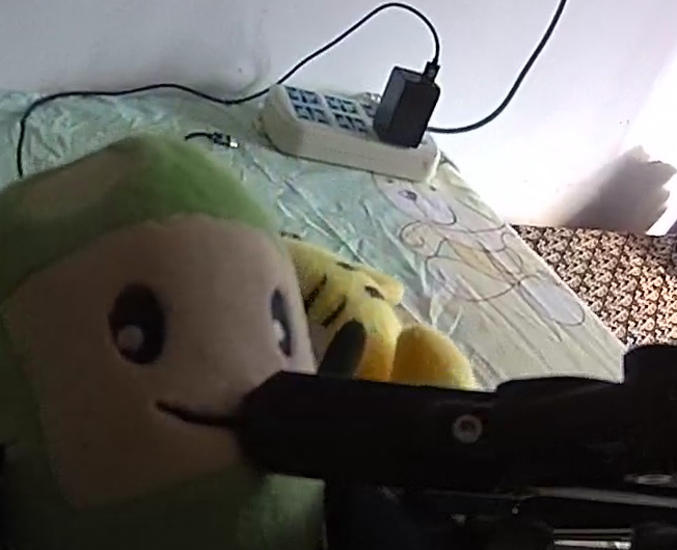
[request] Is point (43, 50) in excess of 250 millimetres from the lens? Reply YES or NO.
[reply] YES
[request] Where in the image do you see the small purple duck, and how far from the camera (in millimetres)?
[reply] This image doesn't seem to have a small purple duck in it.
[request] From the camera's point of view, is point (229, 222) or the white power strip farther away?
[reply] I think the white power strip.
